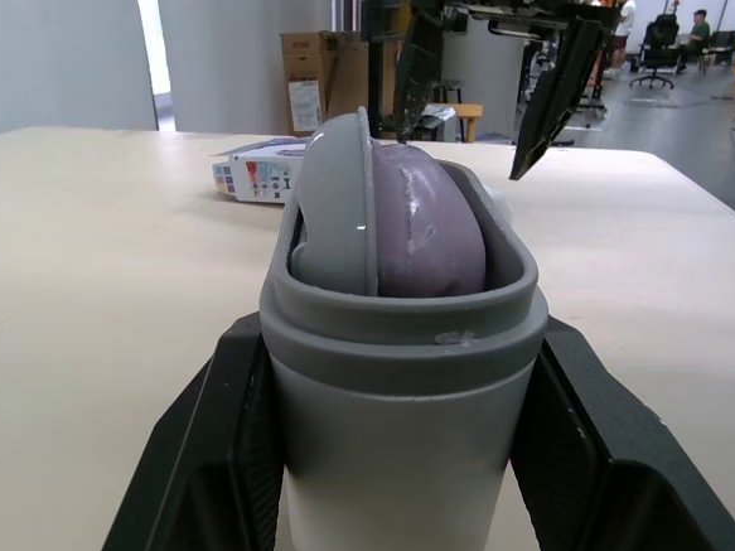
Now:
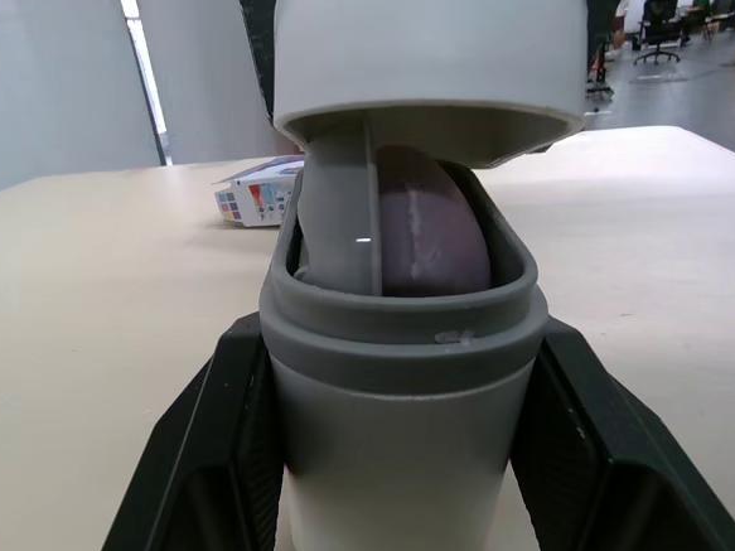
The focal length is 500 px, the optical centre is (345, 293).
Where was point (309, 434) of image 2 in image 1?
on the gripper
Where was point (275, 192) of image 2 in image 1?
[271, 171]
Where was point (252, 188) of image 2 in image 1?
[249, 165]
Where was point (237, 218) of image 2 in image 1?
[231, 192]
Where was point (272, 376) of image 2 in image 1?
on the gripper
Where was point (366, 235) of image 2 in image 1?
moved
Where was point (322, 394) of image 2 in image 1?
on the gripper
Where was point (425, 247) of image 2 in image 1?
moved
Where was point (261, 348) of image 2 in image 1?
on the gripper
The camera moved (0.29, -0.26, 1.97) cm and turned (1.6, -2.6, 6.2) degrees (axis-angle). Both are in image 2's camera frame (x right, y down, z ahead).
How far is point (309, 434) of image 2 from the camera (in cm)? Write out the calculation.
Match in image 1: it moves with the camera, so can't triangulate
Depth by eye ~ 7.3 cm
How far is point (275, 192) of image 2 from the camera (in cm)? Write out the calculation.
Match in image 1: (271, 171)
Lens distortion: small
Without the rotation = (271, 171) rotated by (-1.6, 2.6, -6.2) degrees = (283, 194)
Parallax in x = 283 - 275 = 8 px, too small to triangulate
Depth by eye ~ 35.2 cm
